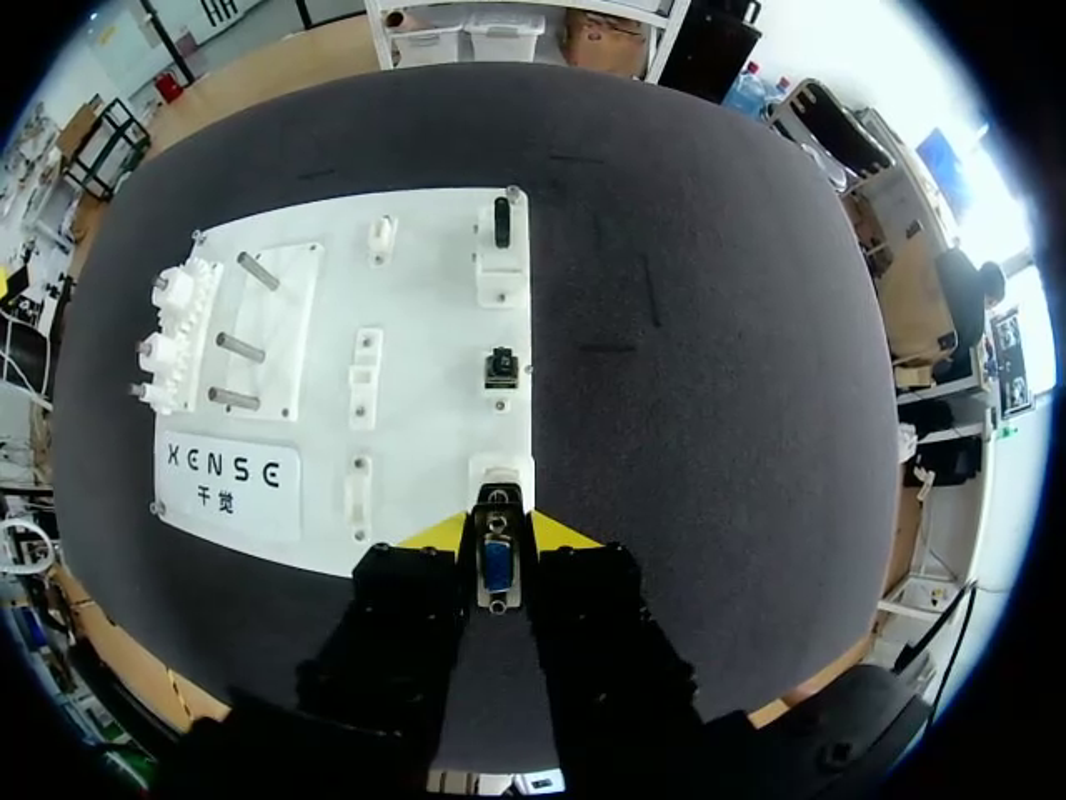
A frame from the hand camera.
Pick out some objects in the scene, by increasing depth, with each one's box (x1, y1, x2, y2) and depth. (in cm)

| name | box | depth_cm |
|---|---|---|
| metal peg | [208, 387, 260, 412] | 13.6 |
| metal peg | [215, 332, 266, 363] | 14.0 |
| metal peg | [237, 252, 280, 292] | 15.1 |
| black connector | [493, 197, 511, 248] | 15.7 |
| black connector | [485, 347, 520, 390] | 17.3 |
| white assembly board | [153, 188, 535, 575] | 18.7 |

